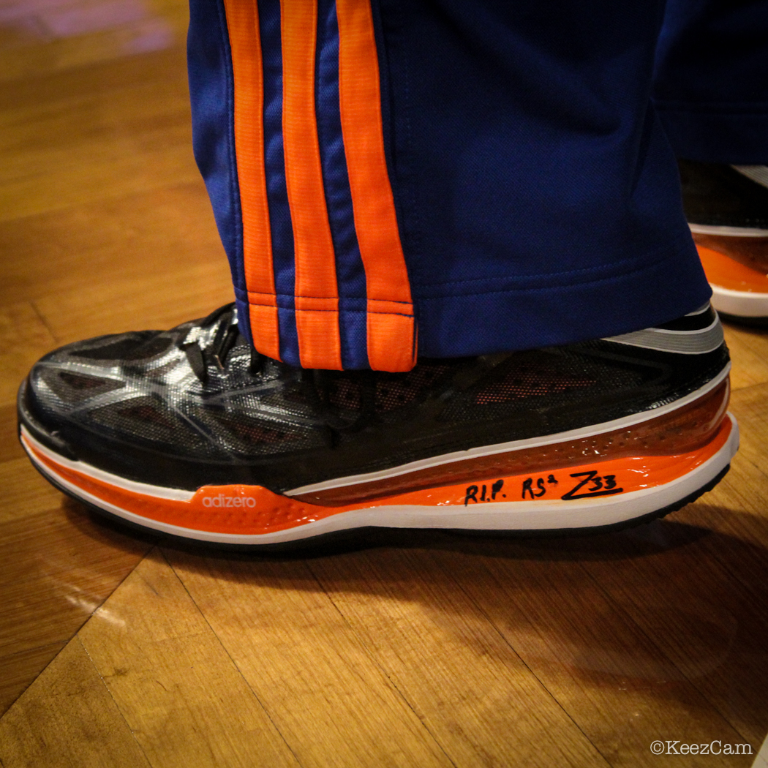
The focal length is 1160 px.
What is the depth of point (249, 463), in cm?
54.1
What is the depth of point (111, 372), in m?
0.56
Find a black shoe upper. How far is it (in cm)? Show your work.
Position in the image: (320, 414)
Opposite edges: (25, 414), (723, 366)
Size in the image = sqrt((723 - 25)^2 + (414 - 366)^2) = 700 px
True size ≈ 32.3 cm
Distance = focal length * true size / size in the image = 1160 * 32.3 / 700 = 53.5 cm
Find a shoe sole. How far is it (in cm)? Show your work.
Position in the image: (407, 510)
Opposite edges: (47, 477), (724, 472)
Size in the image = sqrt((724 - 47)^2 + (477 - 472)^2) = 677 px
True size ≈ 31.0 cm
Distance = focal length * true size / size in the image = 1160 * 31.0 / 677 = 53.1 cm
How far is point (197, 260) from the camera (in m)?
0.78
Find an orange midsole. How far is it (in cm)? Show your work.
Position in the image: (294, 515)
Opposite edges: (52, 472), (724, 439)
Size in the image = sqrt((724 - 52)^2 + (472 - 439)^2) = 673 px
True size ≈ 31.2 cm
Distance = focal length * true size / size in the image = 1160 * 31.2 / 673 = 53.8 cm
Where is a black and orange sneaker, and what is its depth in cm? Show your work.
Position in the image: (379, 434)
Opposite edges: (24, 434), (733, 429)
Size in the image = sqrt((733 - 24)^2 + (434 - 429)^2) = 709 px
True size ≈ 32.3 cm
Distance = focal length * true size / size in the image = 1160 * 32.3 / 709 = 52.8 cm
